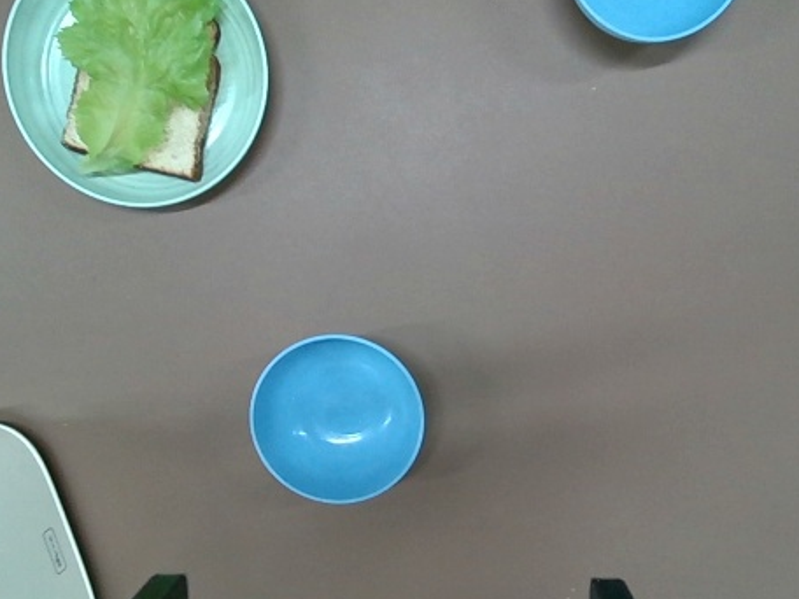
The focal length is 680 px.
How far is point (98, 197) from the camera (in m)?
0.53
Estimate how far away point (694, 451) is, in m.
0.58
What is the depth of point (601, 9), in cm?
51.6
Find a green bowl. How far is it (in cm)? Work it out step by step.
Pixel: (37, 74)
Opposite edges: (2, 70), (267, 70)
Size in pixels = 267 - 2 = 265 px
True size ≈ 19.9 cm
Depth = focal length · true size / size in pixels = 680 · 19.9 / 265 = 51.1 cm
